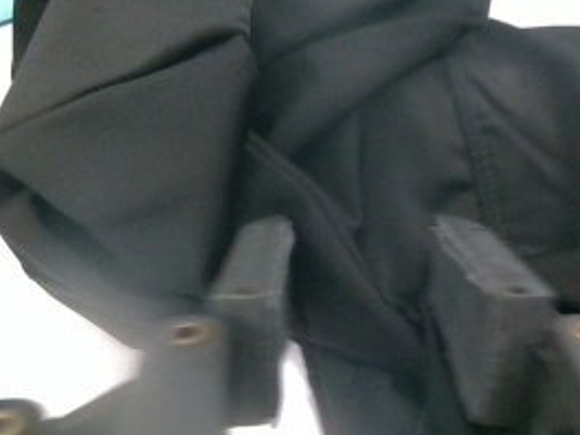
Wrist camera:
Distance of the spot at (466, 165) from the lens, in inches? ~5.7 inches
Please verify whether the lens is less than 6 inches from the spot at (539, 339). Yes
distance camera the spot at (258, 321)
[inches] ~2.8 inches
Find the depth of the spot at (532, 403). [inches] ~2.8 inches
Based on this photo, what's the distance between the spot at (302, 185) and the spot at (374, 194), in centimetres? ~2.5 centimetres
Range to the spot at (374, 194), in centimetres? ~13.5 centimetres
